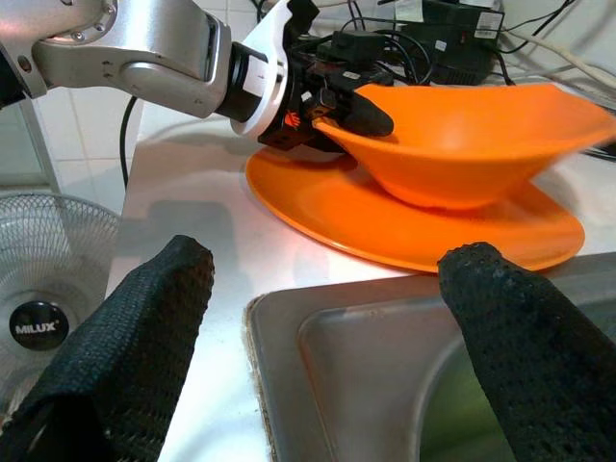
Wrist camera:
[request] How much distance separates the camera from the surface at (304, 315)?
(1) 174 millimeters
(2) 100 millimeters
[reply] 1
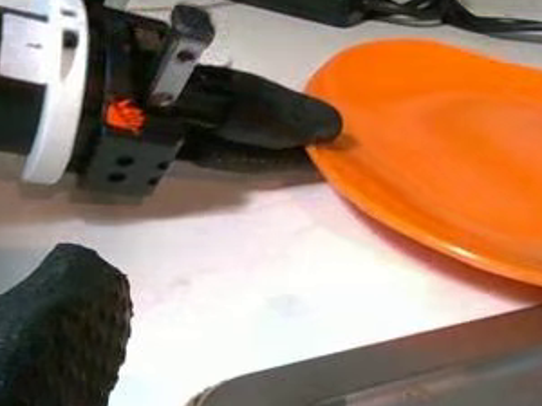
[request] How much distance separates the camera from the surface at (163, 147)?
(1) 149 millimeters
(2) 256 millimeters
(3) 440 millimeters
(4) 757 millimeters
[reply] 2
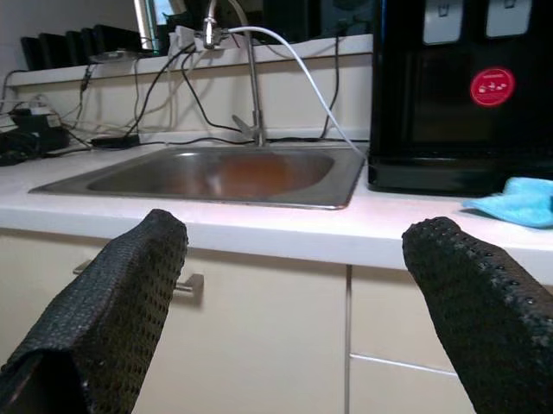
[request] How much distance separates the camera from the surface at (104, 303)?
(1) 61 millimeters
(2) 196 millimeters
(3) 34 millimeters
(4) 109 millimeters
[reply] 1
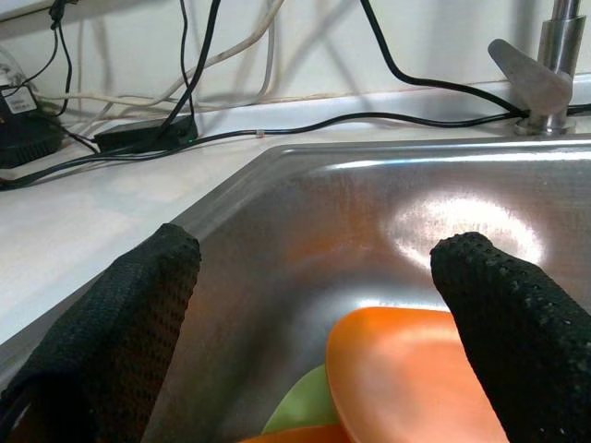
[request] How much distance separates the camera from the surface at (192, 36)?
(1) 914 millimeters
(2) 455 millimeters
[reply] 2
